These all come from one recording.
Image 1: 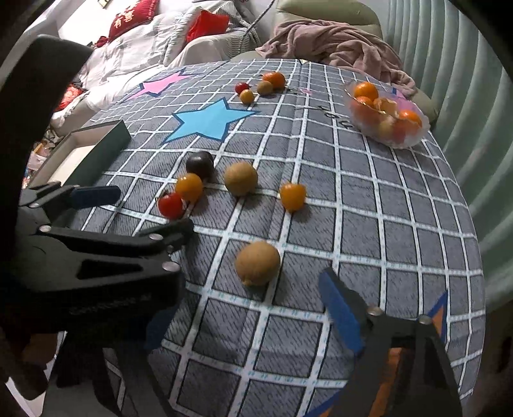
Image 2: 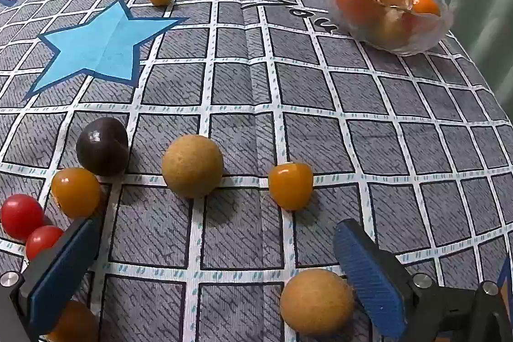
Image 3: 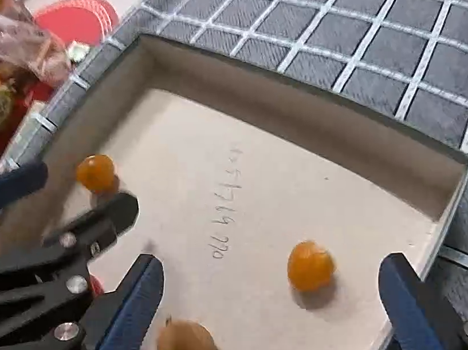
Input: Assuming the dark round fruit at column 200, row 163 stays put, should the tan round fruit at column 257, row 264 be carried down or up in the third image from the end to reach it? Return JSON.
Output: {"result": "up"}
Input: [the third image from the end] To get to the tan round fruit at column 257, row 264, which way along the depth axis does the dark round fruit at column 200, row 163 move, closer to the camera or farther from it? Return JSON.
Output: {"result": "closer"}
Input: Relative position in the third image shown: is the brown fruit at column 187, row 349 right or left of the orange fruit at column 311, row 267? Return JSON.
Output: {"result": "left"}
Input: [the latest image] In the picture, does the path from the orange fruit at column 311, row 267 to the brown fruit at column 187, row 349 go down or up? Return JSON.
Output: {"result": "down"}
